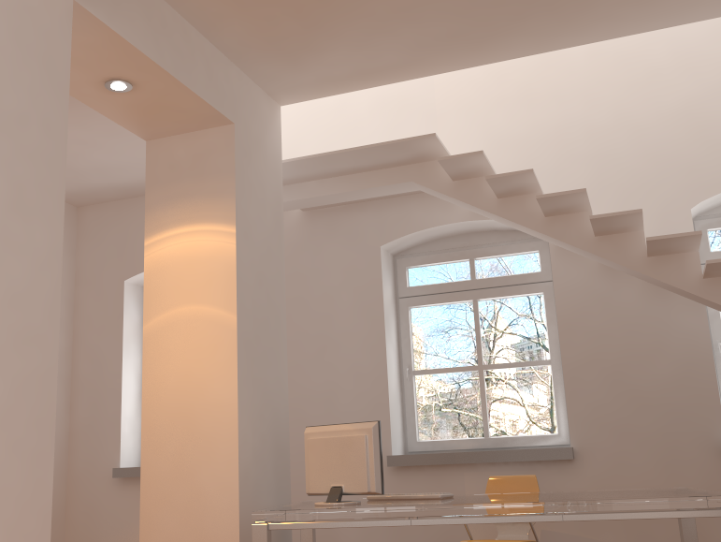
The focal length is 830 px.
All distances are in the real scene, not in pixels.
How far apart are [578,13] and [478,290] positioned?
2.50m

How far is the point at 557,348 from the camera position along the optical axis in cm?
634

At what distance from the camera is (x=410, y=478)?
6173 millimetres

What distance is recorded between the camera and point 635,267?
209 inches

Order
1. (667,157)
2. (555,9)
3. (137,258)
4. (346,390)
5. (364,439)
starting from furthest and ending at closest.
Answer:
(137,258)
(346,390)
(667,157)
(555,9)
(364,439)

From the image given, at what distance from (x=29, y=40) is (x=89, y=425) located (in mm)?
4623

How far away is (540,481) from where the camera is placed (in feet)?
19.3

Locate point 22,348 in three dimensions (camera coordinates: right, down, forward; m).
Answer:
(-1.26, 0.29, 3.07)

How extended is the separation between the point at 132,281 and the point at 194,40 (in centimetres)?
331

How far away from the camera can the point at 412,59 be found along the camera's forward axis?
5.19 meters

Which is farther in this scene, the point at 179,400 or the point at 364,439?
the point at 179,400

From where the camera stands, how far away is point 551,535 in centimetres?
578

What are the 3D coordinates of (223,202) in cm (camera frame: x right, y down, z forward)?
(-82, -41, 493)

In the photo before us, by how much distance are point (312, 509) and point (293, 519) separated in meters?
0.11

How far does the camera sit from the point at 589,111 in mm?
6279

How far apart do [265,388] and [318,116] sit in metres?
2.89

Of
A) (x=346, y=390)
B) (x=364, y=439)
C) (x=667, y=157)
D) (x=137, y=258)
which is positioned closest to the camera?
(x=364, y=439)

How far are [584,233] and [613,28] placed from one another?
4.25 ft

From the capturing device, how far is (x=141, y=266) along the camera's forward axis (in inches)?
289

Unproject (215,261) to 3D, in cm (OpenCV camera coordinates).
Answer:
(-86, -6, 487)

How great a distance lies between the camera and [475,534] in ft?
19.5

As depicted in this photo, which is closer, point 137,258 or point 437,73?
point 437,73

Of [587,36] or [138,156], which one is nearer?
[587,36]
